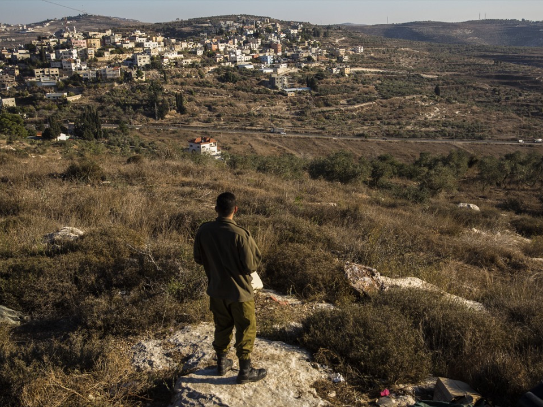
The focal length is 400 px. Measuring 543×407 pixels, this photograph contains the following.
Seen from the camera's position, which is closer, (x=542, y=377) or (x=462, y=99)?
(x=542, y=377)

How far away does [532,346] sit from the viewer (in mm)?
3418

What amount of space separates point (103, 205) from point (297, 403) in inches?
200

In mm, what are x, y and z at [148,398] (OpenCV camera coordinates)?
(-837, 1329, 2741)

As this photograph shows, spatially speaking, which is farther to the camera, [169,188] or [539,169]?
[539,169]

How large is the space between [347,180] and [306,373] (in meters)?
13.9

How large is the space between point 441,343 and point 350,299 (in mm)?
1090

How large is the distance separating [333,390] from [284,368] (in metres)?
0.38

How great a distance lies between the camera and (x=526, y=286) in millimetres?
5061

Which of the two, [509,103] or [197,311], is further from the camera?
[509,103]

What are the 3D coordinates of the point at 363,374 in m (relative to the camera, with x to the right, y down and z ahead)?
(0.68, 1.27, 3.01)

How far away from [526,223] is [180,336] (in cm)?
1064

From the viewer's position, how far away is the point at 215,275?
289cm

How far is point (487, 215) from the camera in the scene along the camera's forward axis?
11.9m

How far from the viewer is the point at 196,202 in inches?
302

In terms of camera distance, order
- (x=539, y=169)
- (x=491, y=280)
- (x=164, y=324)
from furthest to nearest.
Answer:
(x=539, y=169)
(x=491, y=280)
(x=164, y=324)

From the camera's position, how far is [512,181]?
24865mm

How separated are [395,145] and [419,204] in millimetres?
36515

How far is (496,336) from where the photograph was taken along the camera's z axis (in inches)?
137

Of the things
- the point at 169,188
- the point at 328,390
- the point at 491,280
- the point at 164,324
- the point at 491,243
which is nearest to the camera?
the point at 328,390

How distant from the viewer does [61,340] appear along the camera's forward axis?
3.35 m

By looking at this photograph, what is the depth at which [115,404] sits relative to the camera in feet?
8.45

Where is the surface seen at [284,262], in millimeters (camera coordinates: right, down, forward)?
(153, 713, 4886)
